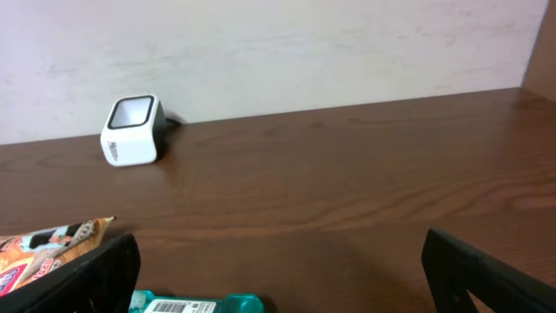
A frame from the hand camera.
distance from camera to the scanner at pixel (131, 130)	45.8 cm
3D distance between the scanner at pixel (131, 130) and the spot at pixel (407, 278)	43.6 cm
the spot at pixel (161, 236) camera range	33.5 cm
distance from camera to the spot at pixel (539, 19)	52.8 cm
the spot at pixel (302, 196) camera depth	37.1 cm
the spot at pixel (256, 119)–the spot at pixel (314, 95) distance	13.1 cm
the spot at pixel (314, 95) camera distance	59.1 cm
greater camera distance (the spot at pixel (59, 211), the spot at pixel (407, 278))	the spot at pixel (59, 211)
